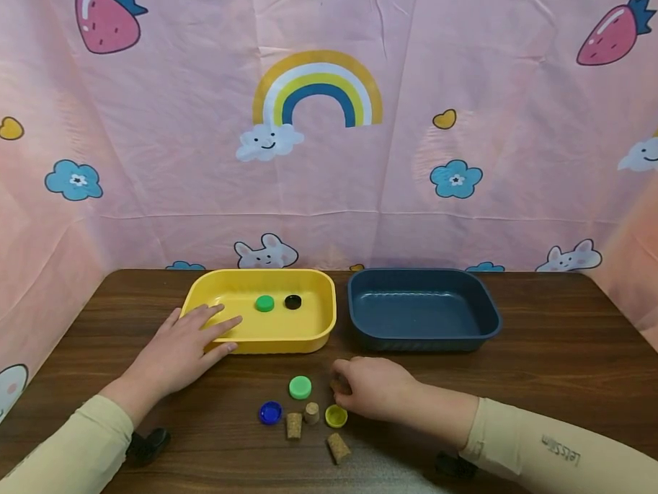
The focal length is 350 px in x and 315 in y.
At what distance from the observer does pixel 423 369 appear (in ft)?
1.795

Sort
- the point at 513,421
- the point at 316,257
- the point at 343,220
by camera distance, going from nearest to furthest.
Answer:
the point at 513,421, the point at 343,220, the point at 316,257

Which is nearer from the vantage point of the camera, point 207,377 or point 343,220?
point 207,377

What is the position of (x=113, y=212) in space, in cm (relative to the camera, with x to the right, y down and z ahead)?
(-38.0, -6.8, 61.3)

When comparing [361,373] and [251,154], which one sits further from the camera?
[251,154]

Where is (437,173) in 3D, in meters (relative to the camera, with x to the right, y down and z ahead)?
(0.179, -0.135, 0.567)

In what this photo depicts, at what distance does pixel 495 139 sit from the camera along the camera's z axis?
0.526 meters

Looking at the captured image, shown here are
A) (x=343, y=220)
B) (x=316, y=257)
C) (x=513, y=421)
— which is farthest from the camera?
(x=316, y=257)

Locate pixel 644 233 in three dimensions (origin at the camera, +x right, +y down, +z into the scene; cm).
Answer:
(54.8, -2.5, 59.6)

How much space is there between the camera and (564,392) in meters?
0.521

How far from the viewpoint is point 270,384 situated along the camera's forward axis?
523 mm

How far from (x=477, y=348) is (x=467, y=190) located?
0.962 ft

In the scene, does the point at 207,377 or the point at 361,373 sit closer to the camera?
the point at 361,373

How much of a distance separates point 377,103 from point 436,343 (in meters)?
0.410

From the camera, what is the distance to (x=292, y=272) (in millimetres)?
659

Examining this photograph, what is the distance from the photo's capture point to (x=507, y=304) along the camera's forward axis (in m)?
0.652

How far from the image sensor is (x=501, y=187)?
23.00 inches

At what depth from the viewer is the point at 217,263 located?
712 millimetres

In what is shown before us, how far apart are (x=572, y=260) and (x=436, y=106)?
49.4 centimetres

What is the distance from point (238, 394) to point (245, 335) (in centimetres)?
9.8

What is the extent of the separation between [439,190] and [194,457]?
56.0cm

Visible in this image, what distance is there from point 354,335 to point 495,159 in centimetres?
39.8

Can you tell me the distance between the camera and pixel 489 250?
691 millimetres
